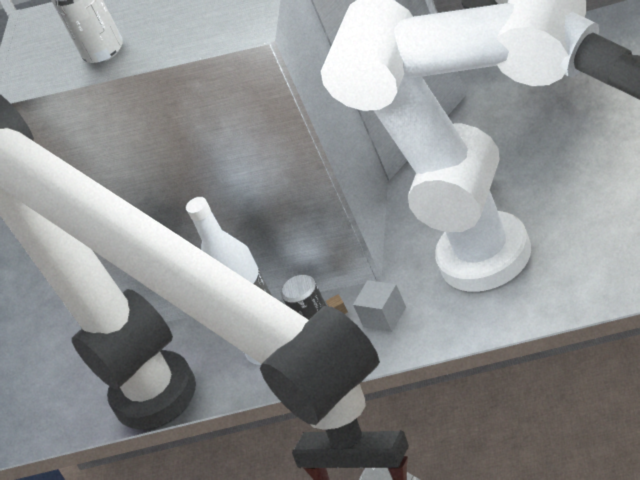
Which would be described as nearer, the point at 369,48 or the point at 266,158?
the point at 369,48

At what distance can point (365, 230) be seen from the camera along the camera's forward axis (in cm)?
308.6

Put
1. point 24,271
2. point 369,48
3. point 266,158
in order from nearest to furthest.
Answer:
point 369,48 < point 266,158 < point 24,271

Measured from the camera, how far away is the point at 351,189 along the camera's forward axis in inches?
120.24

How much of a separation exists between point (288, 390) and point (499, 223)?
619 mm

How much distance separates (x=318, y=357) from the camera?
2.496 meters

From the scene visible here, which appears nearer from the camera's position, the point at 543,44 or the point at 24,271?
the point at 543,44

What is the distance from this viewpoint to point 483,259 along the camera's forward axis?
3.024m

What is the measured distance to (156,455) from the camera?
4.326m

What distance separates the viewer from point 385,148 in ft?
10.652

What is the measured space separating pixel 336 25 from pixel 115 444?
2.319ft

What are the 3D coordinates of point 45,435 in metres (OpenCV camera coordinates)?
(-0.416, 0.296, 3.125)

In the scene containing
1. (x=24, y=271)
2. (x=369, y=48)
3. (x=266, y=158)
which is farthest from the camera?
(x=24, y=271)

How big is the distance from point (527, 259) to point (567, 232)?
77 millimetres

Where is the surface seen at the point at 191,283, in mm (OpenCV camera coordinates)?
(-163, 55, 2610)

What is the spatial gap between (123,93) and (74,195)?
9.13 inches

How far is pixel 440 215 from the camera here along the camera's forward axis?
2949 millimetres

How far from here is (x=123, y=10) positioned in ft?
9.833

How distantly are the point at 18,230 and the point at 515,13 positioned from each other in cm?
75.4

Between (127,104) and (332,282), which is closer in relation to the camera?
(127,104)

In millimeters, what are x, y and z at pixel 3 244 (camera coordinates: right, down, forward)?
(-536, 8, 3496)

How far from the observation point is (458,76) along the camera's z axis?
333.5 cm

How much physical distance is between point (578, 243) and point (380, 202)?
340 mm
